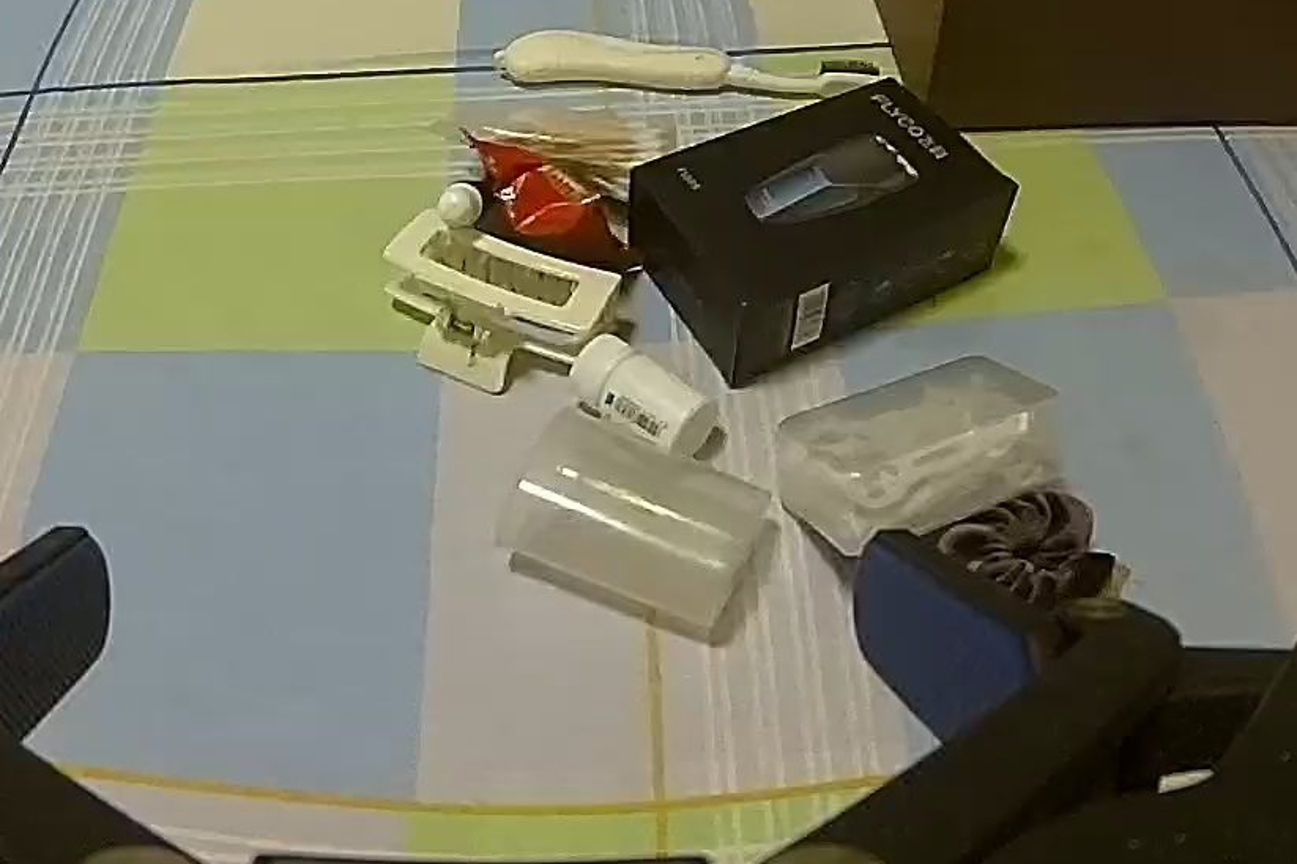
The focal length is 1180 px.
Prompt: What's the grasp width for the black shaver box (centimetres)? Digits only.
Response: 8.8

